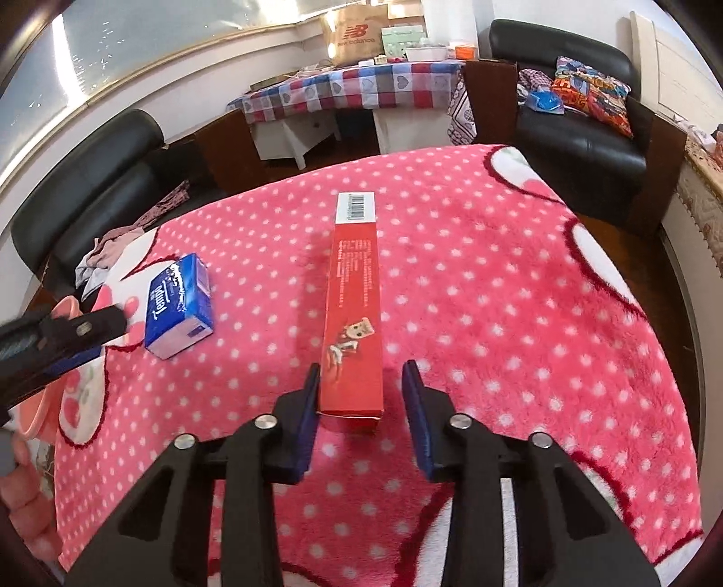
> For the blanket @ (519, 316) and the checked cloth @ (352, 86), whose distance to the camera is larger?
checked cloth
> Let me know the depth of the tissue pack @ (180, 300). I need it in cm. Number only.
16.1
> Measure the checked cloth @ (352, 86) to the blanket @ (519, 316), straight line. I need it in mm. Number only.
1190
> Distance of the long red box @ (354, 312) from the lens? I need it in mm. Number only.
114
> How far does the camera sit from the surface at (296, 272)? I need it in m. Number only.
0.195
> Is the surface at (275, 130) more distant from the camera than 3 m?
Nope
